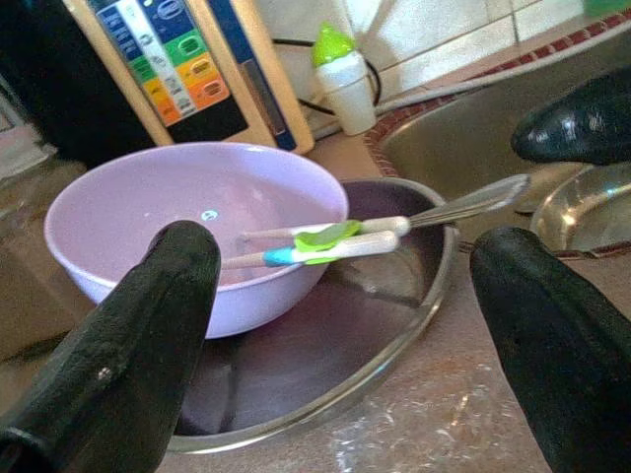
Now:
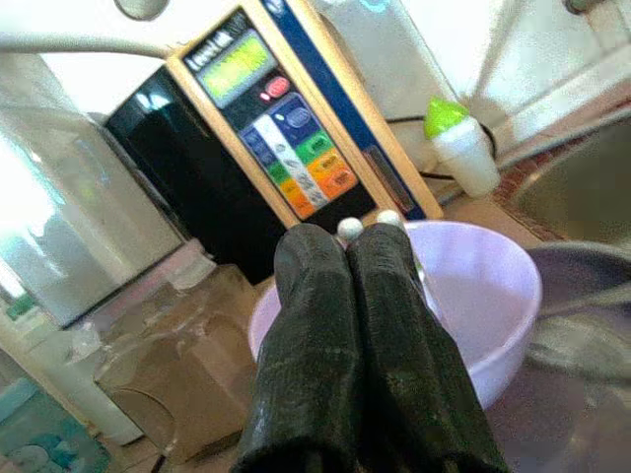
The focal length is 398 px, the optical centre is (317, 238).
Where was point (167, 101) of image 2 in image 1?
out of view
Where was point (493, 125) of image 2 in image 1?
[383, 68]
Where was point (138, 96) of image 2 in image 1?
out of view
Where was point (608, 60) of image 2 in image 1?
[491, 28]
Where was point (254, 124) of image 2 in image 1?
[117, 4]
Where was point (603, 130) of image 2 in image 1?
[470, 93]
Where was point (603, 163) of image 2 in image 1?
[464, 123]
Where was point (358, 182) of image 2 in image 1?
[230, 96]
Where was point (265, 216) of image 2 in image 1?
[125, 115]
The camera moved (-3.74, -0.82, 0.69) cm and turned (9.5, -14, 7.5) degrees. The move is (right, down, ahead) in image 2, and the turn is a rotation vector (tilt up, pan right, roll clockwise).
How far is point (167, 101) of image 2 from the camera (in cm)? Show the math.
Match in image 1: out of view, so can't triangulate
Depth ≈ 36.4 cm
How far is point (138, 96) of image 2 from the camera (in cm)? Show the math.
Match in image 1: out of view, so can't triangulate
Depth ≈ 36.6 cm
